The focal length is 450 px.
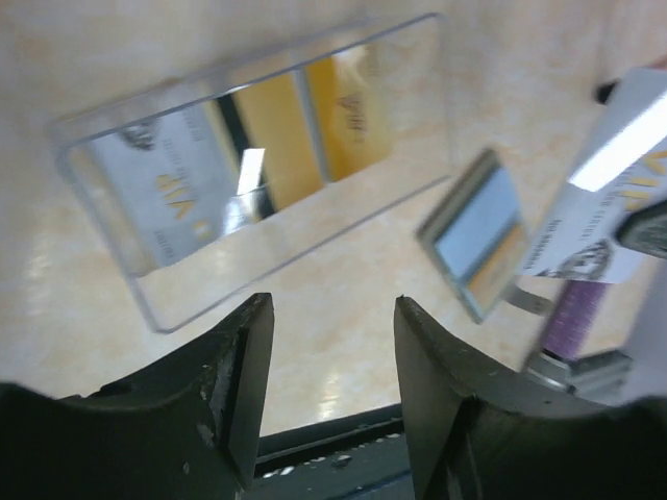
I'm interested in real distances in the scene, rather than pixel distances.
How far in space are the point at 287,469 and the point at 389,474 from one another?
0.477ft

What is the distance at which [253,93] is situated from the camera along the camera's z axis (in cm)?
25.6

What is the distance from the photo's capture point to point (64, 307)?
239mm

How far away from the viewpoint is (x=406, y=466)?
493 millimetres

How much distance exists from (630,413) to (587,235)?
0.540 feet

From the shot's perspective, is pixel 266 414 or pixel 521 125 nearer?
pixel 266 414

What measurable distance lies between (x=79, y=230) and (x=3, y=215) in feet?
0.108

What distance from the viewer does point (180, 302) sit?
0.908 feet

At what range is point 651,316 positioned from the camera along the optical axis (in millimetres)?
786

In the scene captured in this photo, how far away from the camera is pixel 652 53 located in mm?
489

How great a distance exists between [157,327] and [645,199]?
0.258m

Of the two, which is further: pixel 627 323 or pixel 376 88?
pixel 627 323

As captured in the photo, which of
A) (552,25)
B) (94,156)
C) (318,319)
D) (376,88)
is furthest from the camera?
(552,25)

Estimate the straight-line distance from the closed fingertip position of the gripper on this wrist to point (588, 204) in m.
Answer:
0.107

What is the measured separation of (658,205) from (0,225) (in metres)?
0.285

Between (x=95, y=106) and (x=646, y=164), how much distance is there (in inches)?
9.39

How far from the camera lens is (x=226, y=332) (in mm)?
106

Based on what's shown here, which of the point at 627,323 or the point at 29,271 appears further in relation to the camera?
the point at 627,323

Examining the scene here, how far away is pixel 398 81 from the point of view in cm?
31.1

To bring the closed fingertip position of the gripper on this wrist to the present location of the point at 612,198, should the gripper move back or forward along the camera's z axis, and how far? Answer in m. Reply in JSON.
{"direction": "forward", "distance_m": 0.021}

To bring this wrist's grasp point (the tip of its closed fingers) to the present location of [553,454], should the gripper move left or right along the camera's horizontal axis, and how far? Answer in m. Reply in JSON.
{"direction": "right", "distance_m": 0.024}

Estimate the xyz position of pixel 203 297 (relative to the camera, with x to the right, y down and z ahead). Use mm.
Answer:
(-82, 30, 285)

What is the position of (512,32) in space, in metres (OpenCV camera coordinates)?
(0.142, -0.173, 0.357)

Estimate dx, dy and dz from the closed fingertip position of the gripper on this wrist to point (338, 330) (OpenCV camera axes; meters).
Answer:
(0.005, 0.046, 0.214)

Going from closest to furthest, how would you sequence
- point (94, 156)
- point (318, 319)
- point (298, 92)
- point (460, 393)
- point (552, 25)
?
point (460, 393), point (94, 156), point (298, 92), point (318, 319), point (552, 25)

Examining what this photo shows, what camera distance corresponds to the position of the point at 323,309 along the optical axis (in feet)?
1.134

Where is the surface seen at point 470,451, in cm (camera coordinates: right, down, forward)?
(1.9, 2.9, 6.3)
